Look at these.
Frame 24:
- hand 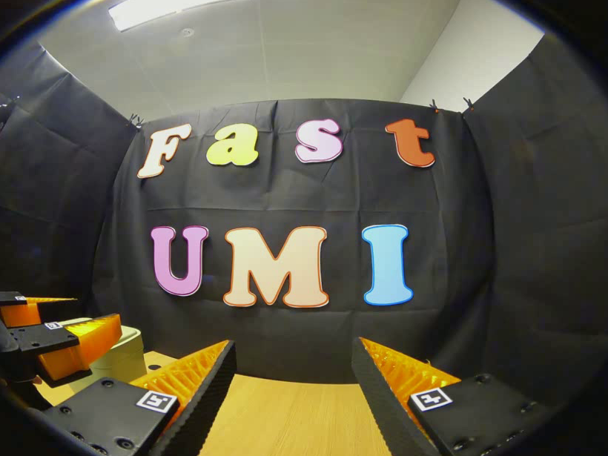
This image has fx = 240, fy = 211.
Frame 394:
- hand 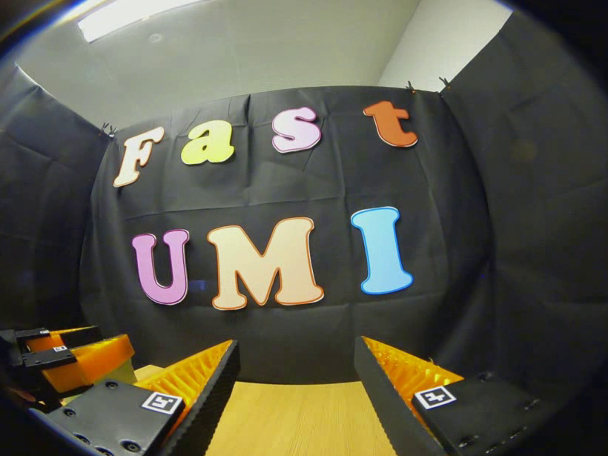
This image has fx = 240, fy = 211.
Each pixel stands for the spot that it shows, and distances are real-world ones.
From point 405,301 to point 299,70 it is 206.4 centimetres.
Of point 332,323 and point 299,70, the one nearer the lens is point 332,323.
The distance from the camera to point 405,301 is 62.6 centimetres.
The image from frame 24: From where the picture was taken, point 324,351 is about 19.2 centimetres away.
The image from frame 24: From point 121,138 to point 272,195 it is 28.0 centimetres.
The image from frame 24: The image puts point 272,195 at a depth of 22.8 centimetres.
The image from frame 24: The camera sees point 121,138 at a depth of 25.9 centimetres.
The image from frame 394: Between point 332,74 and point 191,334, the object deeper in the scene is point 332,74.
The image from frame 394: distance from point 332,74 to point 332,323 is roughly 215.7 centimetres
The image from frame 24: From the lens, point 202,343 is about 20.8 centimetres away.
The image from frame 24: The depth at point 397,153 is 22.6 centimetres.
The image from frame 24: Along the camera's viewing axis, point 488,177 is 19.9 centimetres out.
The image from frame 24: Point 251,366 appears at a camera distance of 20.1 centimetres.
